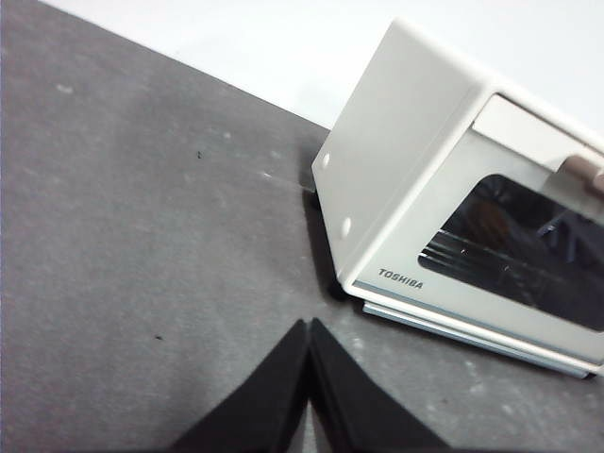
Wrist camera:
(1) What's the camera depth reading for pixel 72,311?
a. 9.5 in
b. 4.5 in
Solution: a
(2) How far back from the lens is pixel 324,247?
a. 16.8 in
b. 10.0 in
c. 6.0 in
Solution: a
(3) Quick check: how far is pixel 72,311 from pixel 106,192?
a. 24.5 in
b. 8.3 in
c. 4.9 in
d. 14.3 in
Solution: c
(4) what is distance of pixel 25,23 to the camera
a. 20.3 in
b. 35.8 in
Solution: a
(5) Give the depth of pixel 106,192 relative to the camera.
a. 21.6 in
b. 13.2 in
Solution: b
(6) Pixel 397,220 or pixel 209,33: which one is nearer the camera?
a. pixel 397,220
b. pixel 209,33
Solution: a
